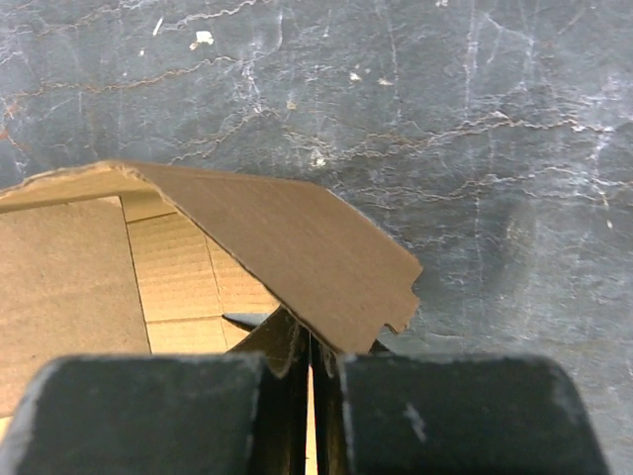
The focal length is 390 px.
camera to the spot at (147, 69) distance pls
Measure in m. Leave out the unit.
0.163
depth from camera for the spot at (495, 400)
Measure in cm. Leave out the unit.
3.2
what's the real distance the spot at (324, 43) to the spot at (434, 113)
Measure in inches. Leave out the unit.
1.8
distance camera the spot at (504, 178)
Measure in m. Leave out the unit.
0.123
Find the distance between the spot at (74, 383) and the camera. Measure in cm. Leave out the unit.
3.3
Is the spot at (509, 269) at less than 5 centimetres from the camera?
no
